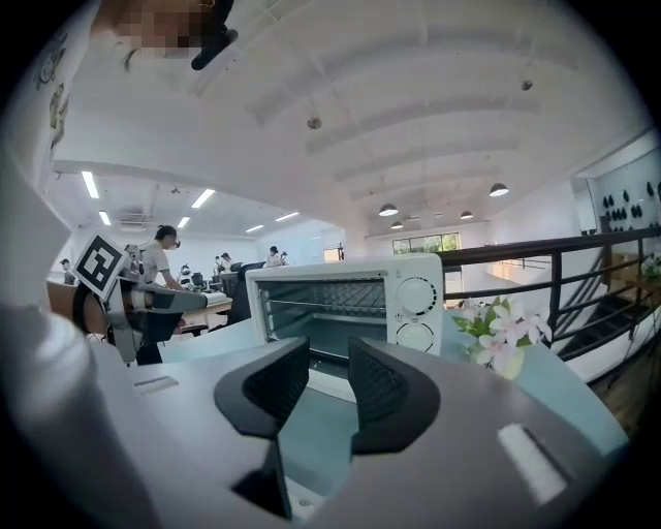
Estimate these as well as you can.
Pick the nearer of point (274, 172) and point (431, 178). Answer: Point (274, 172).
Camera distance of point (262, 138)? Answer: 2.41 metres.
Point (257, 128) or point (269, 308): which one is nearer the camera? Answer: Point (269, 308).
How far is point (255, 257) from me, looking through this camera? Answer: 5.62 metres.
